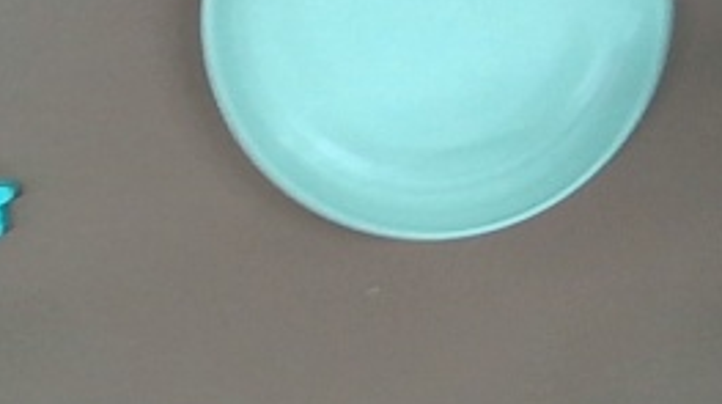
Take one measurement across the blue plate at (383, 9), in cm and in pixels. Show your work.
Actual span ≈ 19.8 cm
Edges: (204, 9), (671, 9)
Span in the image = 671 - 204 = 467 px
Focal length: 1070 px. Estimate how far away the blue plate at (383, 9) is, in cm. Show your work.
Depth = focal length * actual span / span in the image = 1070 * 19.8 / 467 = 45.4 cm
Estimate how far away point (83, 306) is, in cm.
50.6
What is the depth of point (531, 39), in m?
0.477
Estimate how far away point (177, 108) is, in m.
0.480
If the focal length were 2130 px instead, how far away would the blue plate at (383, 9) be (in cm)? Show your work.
Depth = focal length * actual span / span in the image = 2130 * 19.8 / 467 = 90.3 cm
